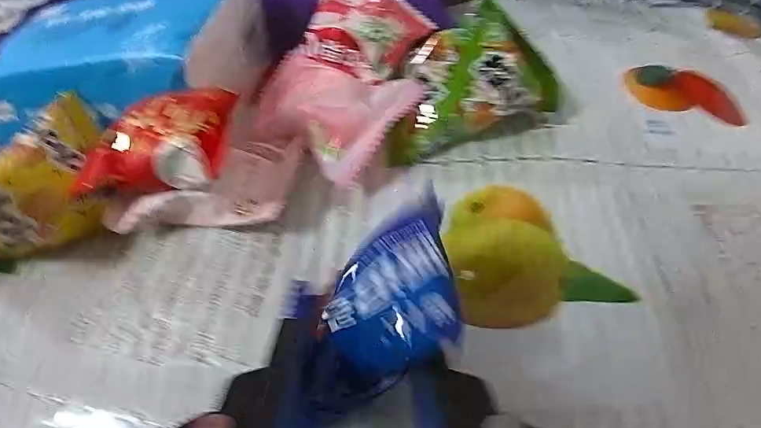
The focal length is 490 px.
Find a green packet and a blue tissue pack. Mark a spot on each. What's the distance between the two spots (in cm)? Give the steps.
Green packet: pixel (480, 75), depth ≈ 18.4 cm
Blue tissue pack: pixel (122, 46), depth ≈ 18.2 cm
Gap across the image ≈ 15.0 cm
Depth gap = 18.4 − 18.2 = 0.2 cm
Straight-line distance = √(gap across the image² + depth gap²) = √(15.0² + 0.2²) = 15.0 cm
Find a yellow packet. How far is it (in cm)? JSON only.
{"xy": [13, 210], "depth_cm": 14.6}
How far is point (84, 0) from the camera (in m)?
0.232
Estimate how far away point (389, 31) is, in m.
0.212
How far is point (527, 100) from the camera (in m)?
0.191
